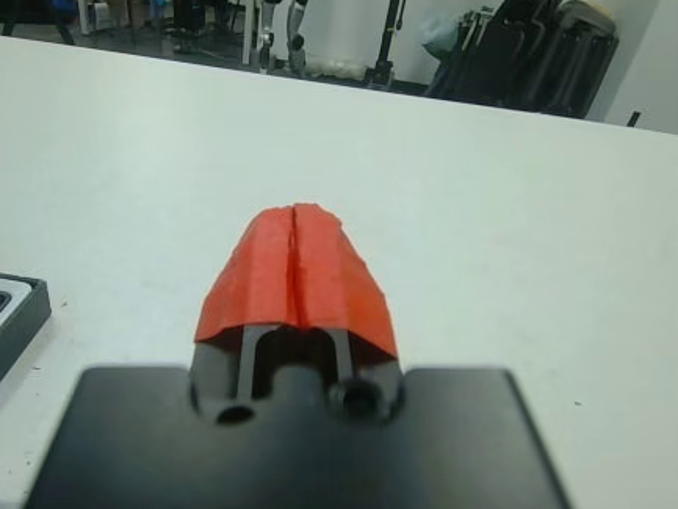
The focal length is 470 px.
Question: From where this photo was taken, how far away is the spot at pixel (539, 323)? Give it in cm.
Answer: ~28.5 cm

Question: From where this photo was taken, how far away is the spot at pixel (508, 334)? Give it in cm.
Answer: ~27.2 cm

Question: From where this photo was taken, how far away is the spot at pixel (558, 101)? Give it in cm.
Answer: ~218.5 cm

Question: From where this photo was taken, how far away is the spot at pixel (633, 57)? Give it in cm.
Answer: ~213.8 cm

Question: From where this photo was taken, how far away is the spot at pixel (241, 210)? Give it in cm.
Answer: ~33.4 cm

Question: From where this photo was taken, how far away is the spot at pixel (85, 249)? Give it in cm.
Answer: ~26.4 cm

